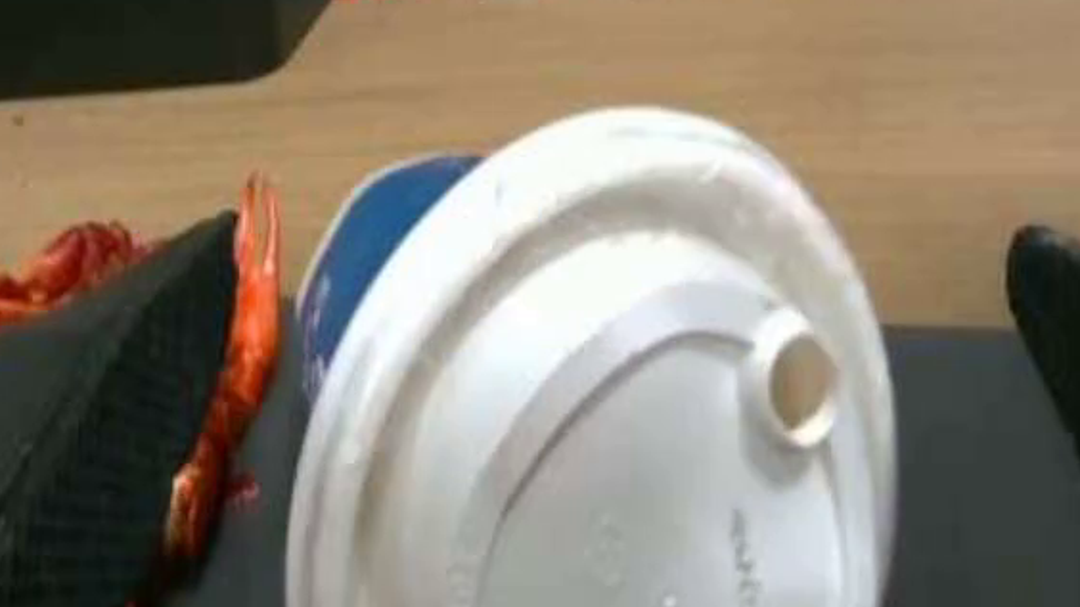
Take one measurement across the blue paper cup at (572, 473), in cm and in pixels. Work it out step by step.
True span: about 8.6 cm
Endpoints: (298, 471), (896, 477)
Span in pixels = sqrt((896 - 298)^2 + (477 - 471)^2) = 598 px
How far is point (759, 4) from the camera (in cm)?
44.3
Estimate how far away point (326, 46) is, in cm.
45.6
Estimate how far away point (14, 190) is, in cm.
36.4
